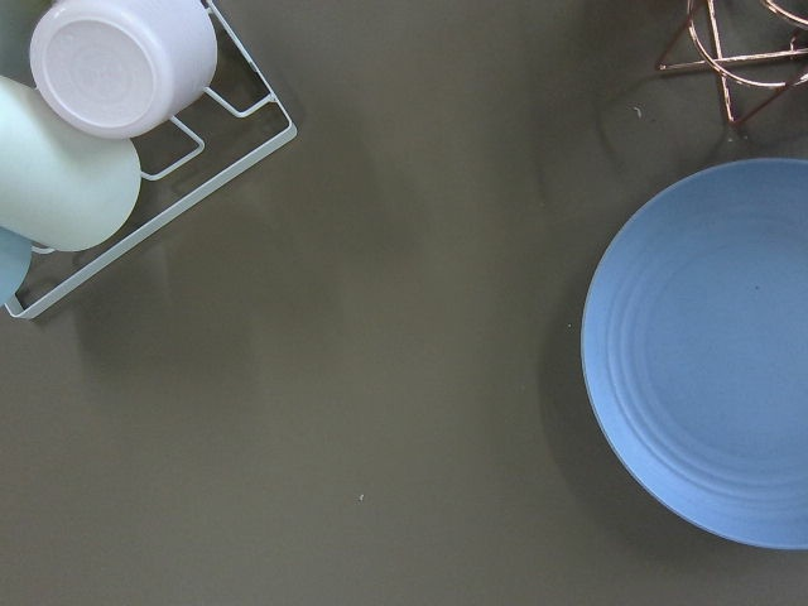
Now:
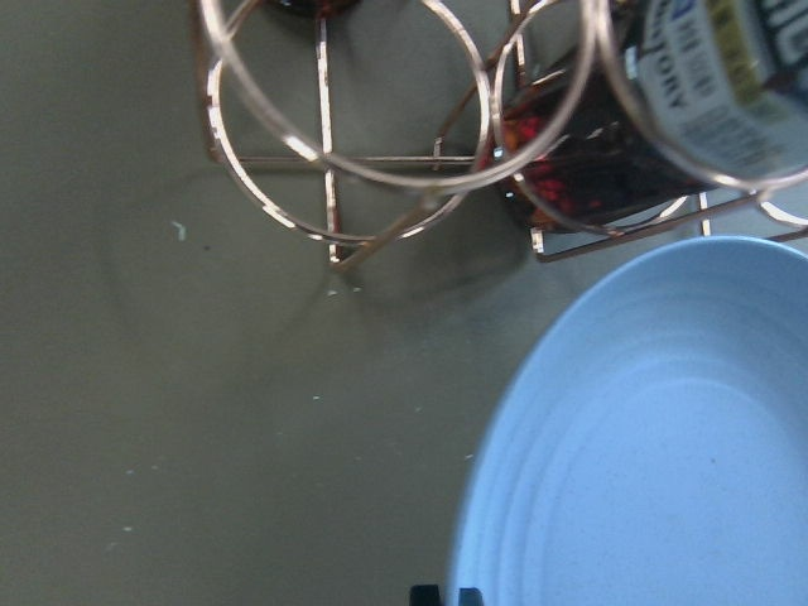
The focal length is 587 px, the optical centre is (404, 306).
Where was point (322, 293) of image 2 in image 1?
[724, 140]
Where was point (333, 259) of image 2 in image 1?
[731, 119]
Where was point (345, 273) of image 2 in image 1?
[737, 127]
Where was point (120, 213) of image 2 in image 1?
[605, 106]
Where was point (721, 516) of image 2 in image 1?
out of view
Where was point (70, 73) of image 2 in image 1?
[573, 34]
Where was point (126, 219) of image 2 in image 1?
[609, 108]
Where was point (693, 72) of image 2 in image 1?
out of view
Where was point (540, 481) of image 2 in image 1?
out of view
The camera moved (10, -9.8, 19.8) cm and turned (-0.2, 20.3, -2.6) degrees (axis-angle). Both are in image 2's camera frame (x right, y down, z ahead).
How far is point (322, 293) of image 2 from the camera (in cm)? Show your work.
Same point in image 1: (724, 140)
Lens distortion: small
Corrected for the turn = (724, 140) rotated by (0.2, -20.3, 2.6) degrees = (496, 166)
Parallax in x = 496 - 322 = 174 px
Pixels from centre = 496 - 404 = 92 px
Depth = (focal length * move right - pixels from centre * move ahead) / parallax = (587 * 10 - 92 * 19.8) / 174 = (5870 - 1821.6) / 174 = 4048.4 / 174 = 23.3 cm
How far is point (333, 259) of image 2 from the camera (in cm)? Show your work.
Same point in image 1: (731, 119)
Lens distortion: small
Corrected for the turn = (731, 119) rotated by (0.2, -20.3, 2.6) degrees = (502, 148)
Parallax in x = 502 - 333 = 169 px
Pixels from centre = 502 - 404 = 98 px
Depth = (focal length * move right - pixels from centre * move ahead) / parallax = (587 * 10 - 98 * 19.8) / 169 = (5870 - 1940.4) / 169 = 3929.6 / 169 = 23.3 cm
